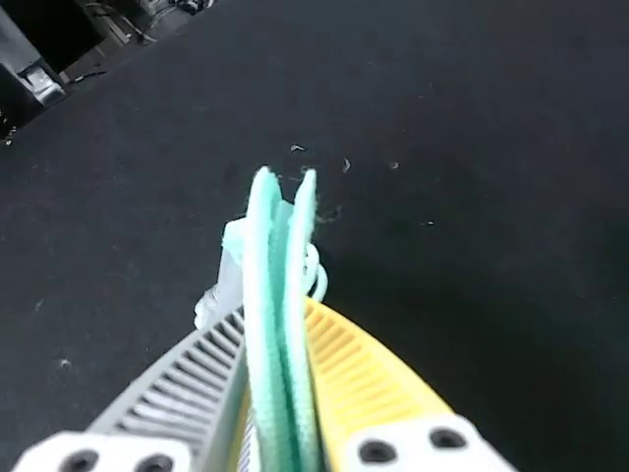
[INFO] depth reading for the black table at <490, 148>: 11.4 inches
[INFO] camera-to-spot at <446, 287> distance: 10.0 inches
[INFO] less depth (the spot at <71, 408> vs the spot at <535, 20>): the spot at <71, 408>
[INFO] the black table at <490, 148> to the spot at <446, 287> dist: 3.9 inches
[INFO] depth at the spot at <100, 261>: 12.3 inches
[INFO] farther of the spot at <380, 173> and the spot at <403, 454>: the spot at <380, 173>
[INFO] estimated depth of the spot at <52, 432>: 10.3 inches
